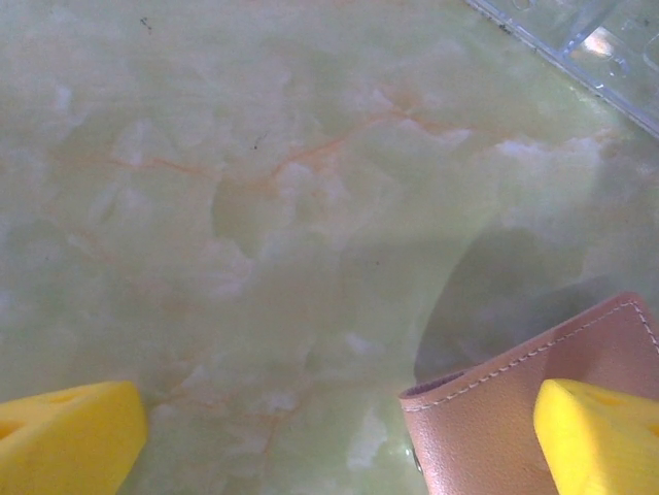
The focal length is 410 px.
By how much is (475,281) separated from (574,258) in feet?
0.108

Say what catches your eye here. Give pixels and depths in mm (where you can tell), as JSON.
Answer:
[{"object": "card holder", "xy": [494, 423], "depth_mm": 94}, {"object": "clear tray", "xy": [582, 41]}]

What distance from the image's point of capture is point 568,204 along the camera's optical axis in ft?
0.394

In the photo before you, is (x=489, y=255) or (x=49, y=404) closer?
(x=49, y=404)

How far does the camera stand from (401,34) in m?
0.118

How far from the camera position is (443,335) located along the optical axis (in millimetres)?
108

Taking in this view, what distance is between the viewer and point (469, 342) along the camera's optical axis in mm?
109

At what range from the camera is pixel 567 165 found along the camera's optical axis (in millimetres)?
122

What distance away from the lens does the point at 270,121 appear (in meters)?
0.107

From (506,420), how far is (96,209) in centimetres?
11.0

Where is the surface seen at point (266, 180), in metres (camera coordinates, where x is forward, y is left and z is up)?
(0.105, 0.016, 0.017)

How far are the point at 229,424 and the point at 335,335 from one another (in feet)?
0.108

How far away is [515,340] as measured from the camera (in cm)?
11.1

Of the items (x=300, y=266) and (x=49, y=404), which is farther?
(x=300, y=266)

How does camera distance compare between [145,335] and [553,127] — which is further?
[553,127]

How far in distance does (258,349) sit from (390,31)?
9.6 centimetres

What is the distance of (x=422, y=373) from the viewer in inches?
4.15

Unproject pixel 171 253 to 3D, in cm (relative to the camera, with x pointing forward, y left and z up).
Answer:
(9.8, 3.9, -0.1)
